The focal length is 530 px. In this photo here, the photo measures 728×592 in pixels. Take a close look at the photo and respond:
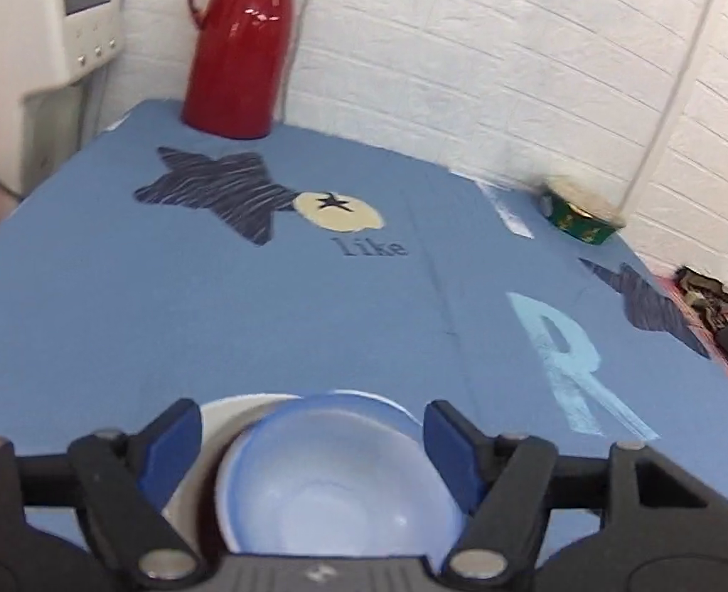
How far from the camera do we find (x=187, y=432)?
12.1cm

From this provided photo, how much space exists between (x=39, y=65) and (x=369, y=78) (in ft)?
1.64

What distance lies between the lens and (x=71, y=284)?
1.210 feet

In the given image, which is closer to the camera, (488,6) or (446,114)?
(488,6)

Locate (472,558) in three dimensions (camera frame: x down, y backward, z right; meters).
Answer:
(0.034, -0.062, 0.014)

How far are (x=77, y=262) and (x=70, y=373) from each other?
0.13m

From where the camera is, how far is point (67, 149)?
2.485 feet

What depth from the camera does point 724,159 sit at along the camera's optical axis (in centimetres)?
90.8

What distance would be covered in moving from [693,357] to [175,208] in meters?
0.67

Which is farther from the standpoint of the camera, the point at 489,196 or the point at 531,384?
the point at 489,196

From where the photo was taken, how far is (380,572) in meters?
0.06

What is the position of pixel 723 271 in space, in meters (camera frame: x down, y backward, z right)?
(-0.053, -1.077, 0.880)

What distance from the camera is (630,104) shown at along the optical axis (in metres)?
0.84

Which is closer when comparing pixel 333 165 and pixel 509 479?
pixel 509 479

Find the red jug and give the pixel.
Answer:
(242, 36)

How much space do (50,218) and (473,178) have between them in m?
0.69

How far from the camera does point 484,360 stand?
18.24 inches

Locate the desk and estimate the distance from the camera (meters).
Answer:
(281, 321), 0.421 meters

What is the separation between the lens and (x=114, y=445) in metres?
0.09
